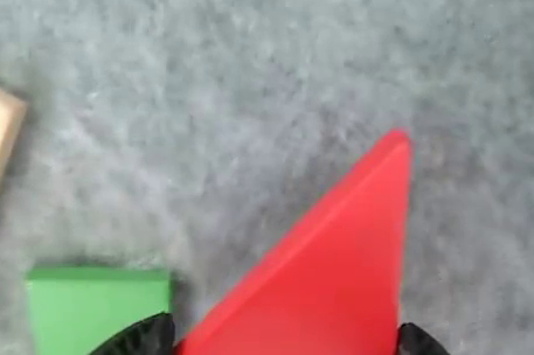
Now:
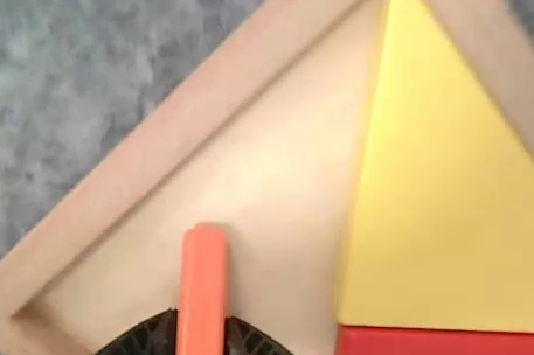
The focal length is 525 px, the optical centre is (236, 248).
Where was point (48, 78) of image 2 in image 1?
out of view
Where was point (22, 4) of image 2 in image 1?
out of view
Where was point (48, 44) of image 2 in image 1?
out of view
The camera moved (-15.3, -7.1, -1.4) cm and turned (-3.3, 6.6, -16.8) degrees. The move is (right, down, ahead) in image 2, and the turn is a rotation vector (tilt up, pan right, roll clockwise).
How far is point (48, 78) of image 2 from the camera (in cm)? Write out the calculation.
Same point in image 1: out of view, so can't triangulate
Depth: about 10.4 cm
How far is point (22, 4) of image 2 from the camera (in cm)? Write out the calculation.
Same point in image 1: out of view, so can't triangulate
Depth: about 9.8 cm
